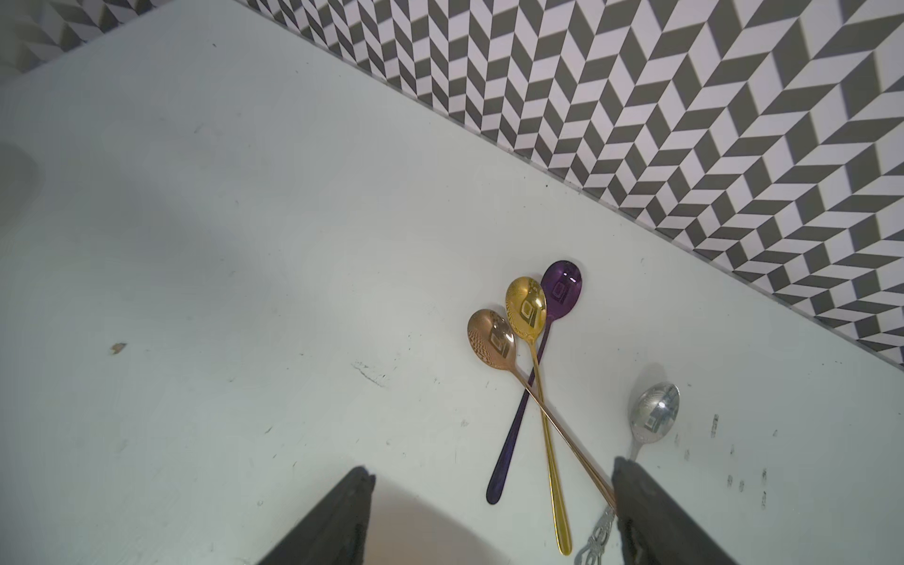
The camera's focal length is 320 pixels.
**Question:** Seen from the camera, which direction should I sweep my arm to get from the silver spoon at (654, 413) over to the copper spoon at (491, 336): left or right?
**Answer:** left

**Question:** Camera's view: is leftward or rightward the way to push the copper spoon at (491, 336) so it ends up touching the silver spoon at (654, 413)?
**Answer:** rightward

